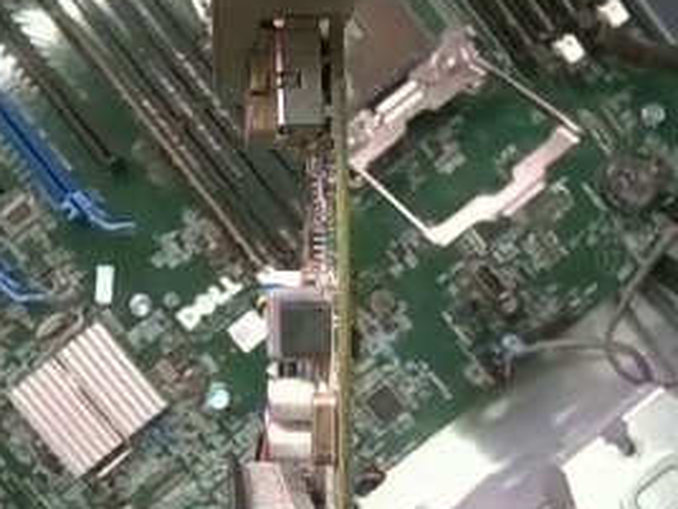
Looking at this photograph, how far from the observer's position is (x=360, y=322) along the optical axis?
37.9cm

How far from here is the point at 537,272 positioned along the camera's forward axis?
388 millimetres

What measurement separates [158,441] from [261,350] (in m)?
0.052

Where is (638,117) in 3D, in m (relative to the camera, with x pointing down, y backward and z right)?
(-0.051, -0.393, 0.112)

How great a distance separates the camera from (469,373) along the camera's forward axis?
1.264 ft

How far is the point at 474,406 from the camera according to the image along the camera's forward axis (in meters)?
0.396

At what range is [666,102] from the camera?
39.5 cm

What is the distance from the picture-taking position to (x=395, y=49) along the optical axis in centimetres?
37.9

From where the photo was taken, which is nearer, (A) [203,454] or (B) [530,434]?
(A) [203,454]

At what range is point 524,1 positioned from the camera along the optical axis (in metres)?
0.383

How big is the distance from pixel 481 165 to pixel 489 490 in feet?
0.418

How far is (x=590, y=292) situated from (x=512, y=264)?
0.032m

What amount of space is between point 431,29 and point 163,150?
0.358ft

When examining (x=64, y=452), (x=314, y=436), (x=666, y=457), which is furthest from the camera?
(x=64, y=452)

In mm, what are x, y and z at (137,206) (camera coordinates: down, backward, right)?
(-18, -368, -75)

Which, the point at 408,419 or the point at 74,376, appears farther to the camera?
the point at 408,419

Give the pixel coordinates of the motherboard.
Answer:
[155,249]

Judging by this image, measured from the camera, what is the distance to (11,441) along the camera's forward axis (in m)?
0.362
